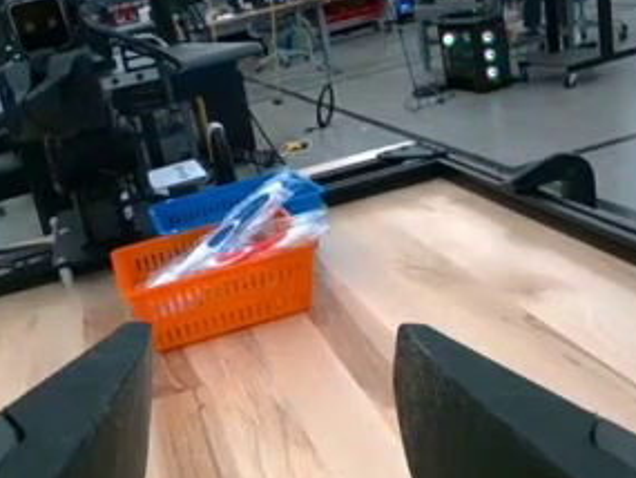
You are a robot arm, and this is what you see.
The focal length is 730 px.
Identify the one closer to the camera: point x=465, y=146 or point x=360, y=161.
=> Point x=360, y=161.
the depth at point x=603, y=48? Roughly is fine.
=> Roughly 4.8m.
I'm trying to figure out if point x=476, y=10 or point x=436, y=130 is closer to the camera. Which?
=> Point x=436, y=130.
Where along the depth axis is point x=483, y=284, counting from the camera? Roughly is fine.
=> Roughly 0.6m.
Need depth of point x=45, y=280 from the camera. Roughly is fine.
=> Roughly 0.7m.
